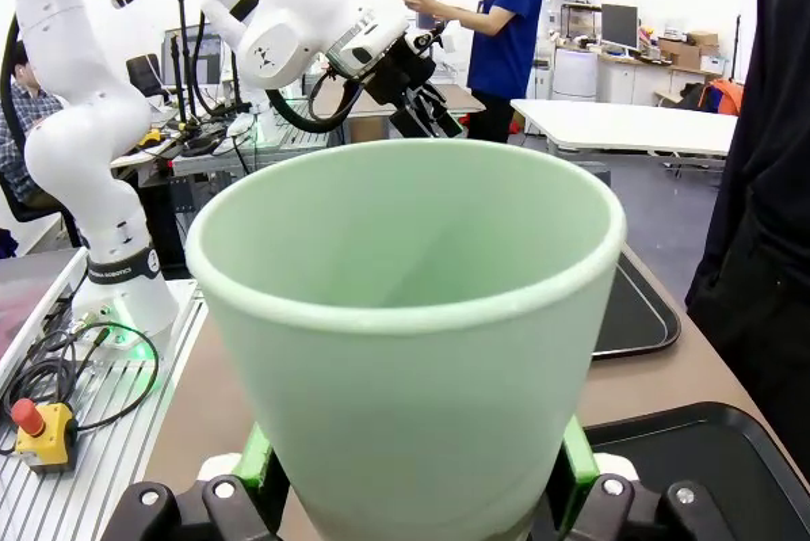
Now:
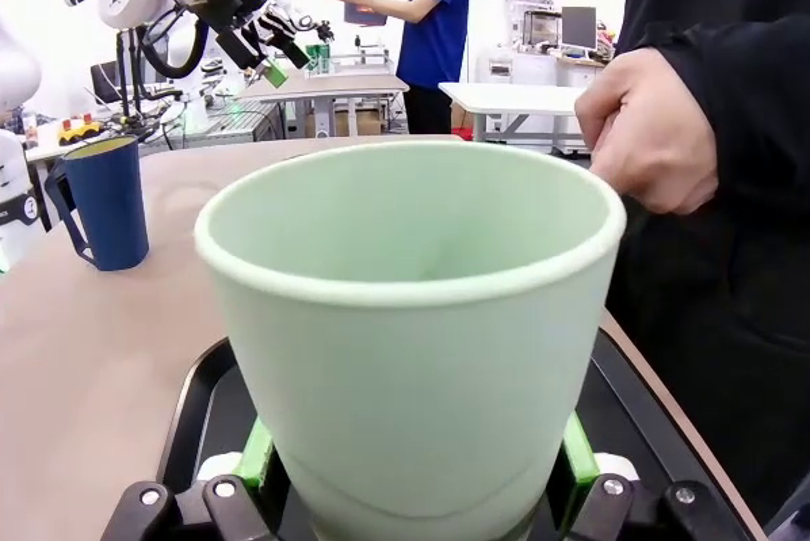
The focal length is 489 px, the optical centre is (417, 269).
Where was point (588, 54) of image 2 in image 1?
[628, 52]
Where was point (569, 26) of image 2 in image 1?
[611, 25]
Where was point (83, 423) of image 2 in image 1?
out of view
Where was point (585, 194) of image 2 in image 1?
on the gripper
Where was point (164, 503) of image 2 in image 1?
on the gripper
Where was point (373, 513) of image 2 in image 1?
on the gripper
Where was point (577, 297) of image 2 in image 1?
on the gripper
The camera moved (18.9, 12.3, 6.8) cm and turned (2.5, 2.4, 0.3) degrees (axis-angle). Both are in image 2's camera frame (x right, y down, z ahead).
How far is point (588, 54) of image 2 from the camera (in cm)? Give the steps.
In image 1: (628, 52)
Lens distortion: too large to triangulate
Depth by eye ≈ 371.5 cm
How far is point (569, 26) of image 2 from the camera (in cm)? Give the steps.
In image 1: (611, 25)
Lens distortion: too large to triangulate
Depth by eye ≈ 366.8 cm
